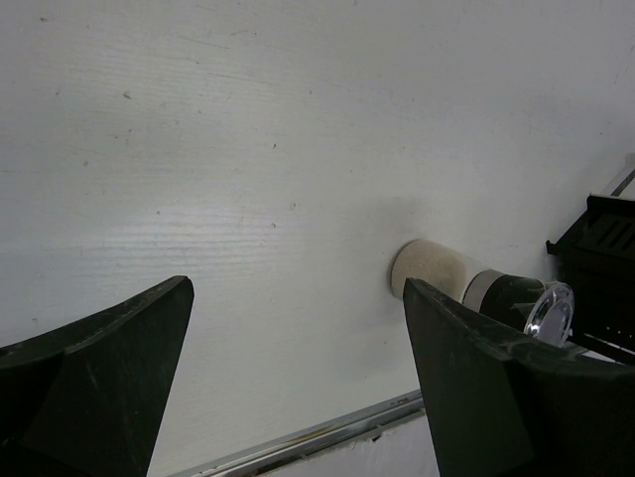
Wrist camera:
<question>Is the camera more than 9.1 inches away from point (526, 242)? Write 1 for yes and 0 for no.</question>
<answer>1</answer>
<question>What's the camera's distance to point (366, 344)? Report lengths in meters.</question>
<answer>0.364 meters</answer>
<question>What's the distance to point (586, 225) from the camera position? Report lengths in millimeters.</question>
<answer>509 millimeters</answer>
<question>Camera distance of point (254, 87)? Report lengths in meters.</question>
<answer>0.249 meters</answer>
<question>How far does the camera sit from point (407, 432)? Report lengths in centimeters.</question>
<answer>43.2 centimeters</answer>
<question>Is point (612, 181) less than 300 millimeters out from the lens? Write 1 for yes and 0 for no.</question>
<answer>0</answer>
